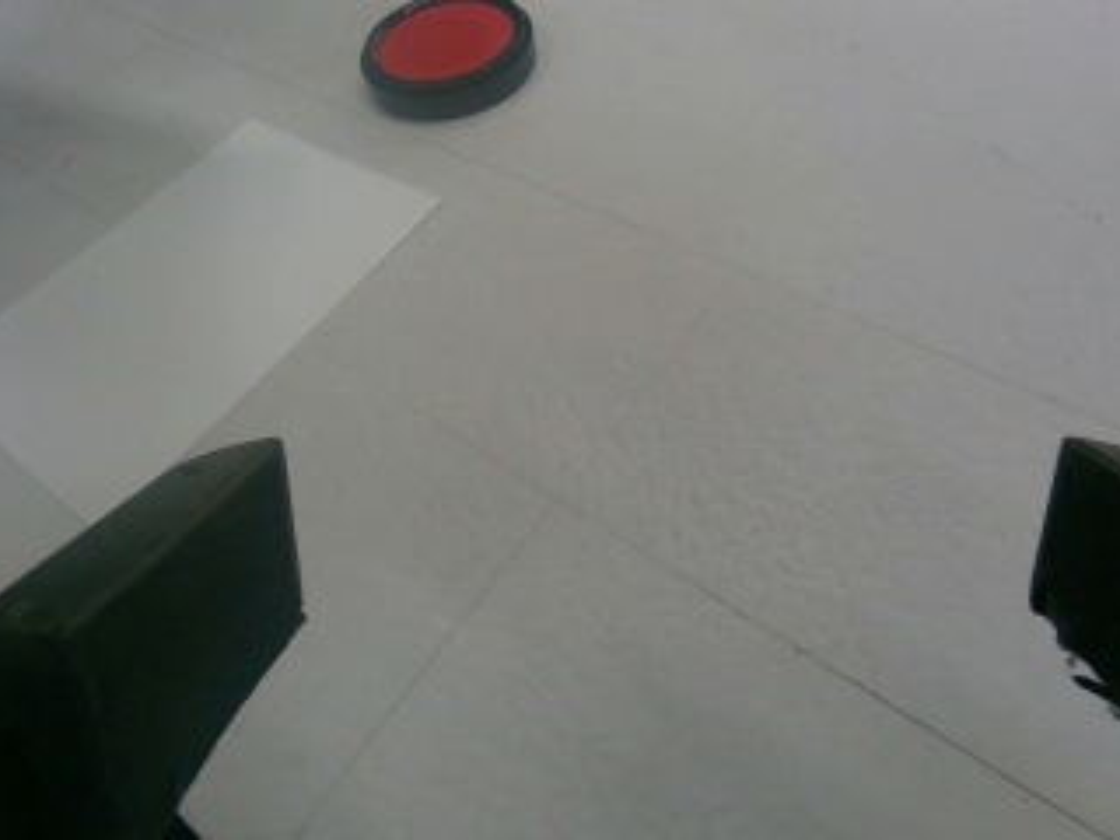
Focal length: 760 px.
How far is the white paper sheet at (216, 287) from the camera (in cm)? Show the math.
Actual size: about 14.5 cm
Opposite edges: (9, 450), (364, 172)
Apparent size = sqrt((364 - 9)^2 + (450 - 172)^2) = 451 px
Depth = focal length * actual size / apparent size = 760 * 14.5 / 451 = 24.4 cm
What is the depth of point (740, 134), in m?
0.264
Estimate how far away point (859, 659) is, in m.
0.167
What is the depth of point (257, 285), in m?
0.253
